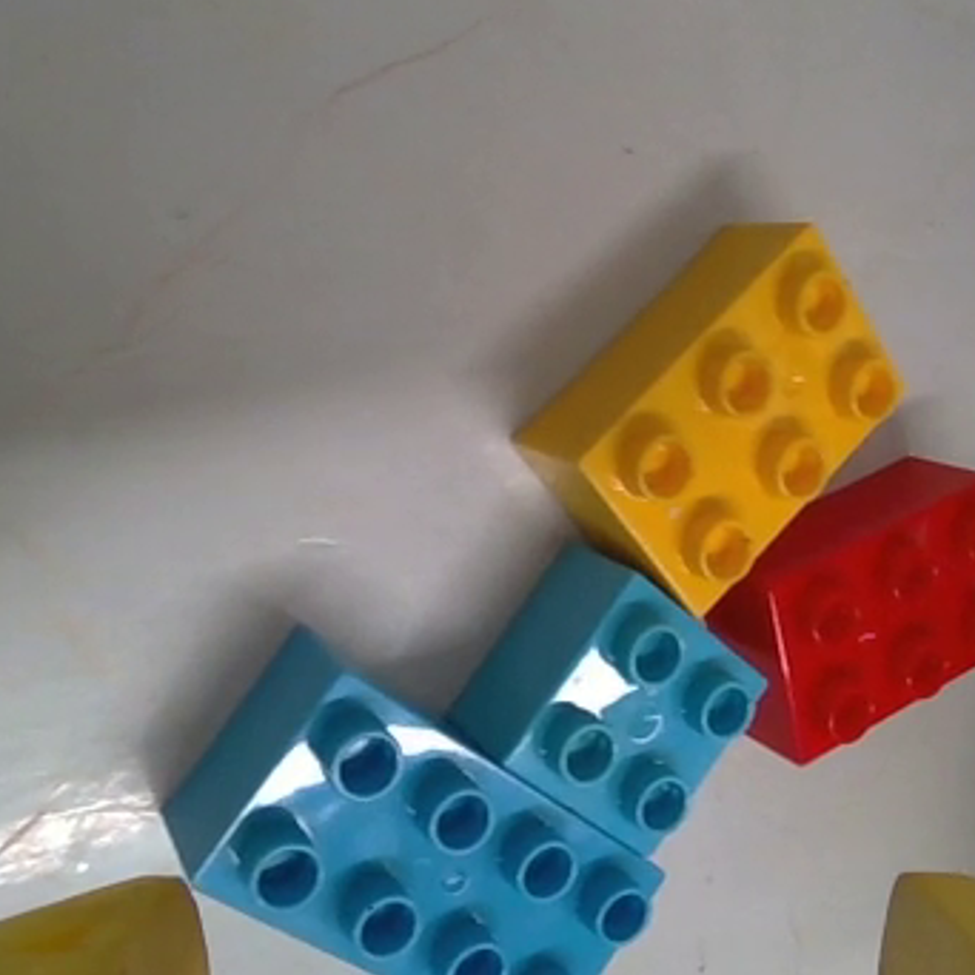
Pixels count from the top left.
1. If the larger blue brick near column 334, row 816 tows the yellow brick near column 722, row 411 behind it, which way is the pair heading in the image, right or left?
left
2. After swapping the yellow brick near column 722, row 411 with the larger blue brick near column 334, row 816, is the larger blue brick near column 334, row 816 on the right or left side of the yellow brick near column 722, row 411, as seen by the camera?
right
